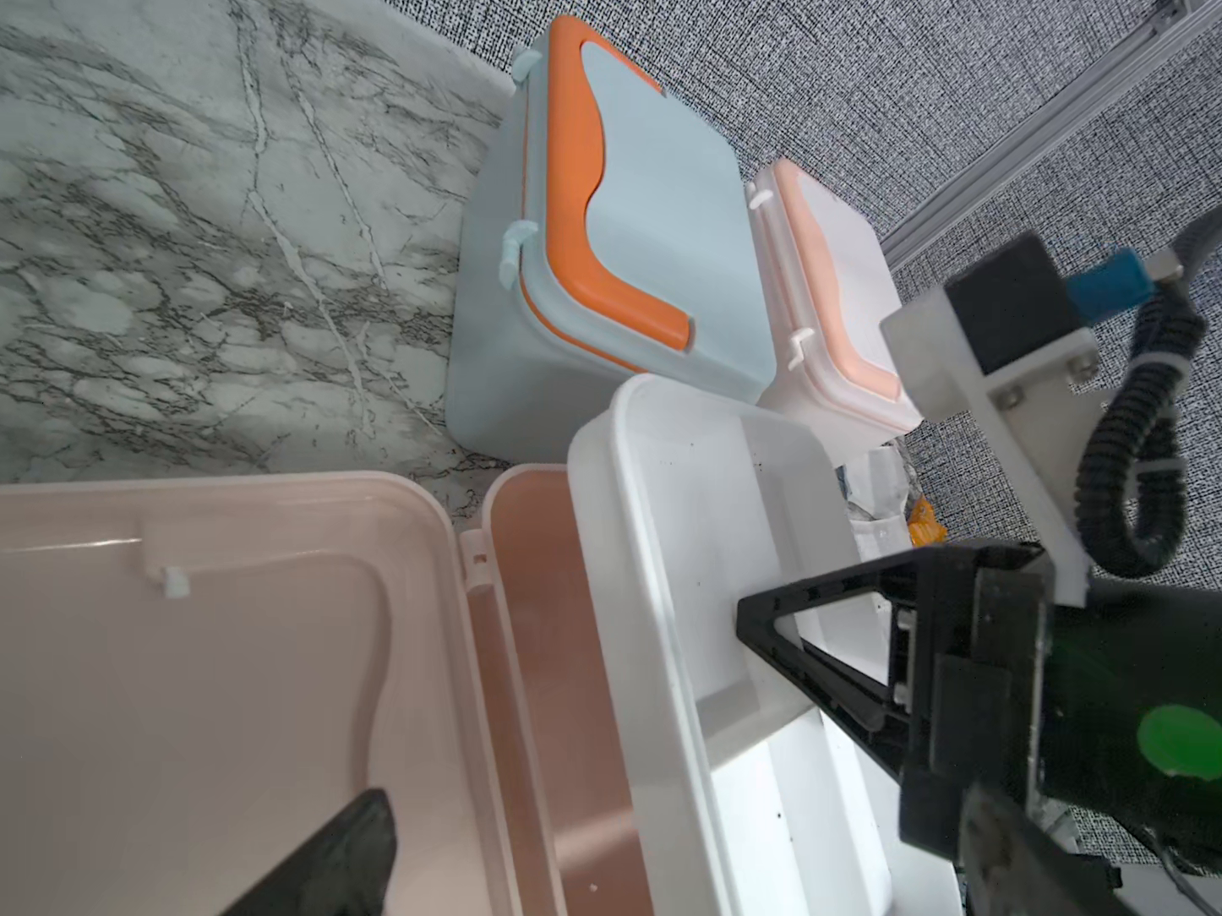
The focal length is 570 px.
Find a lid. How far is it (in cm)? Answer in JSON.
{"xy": [831, 267], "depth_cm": 43.1}
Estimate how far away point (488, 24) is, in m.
0.53
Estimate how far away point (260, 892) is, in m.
0.07
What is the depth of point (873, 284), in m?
0.48
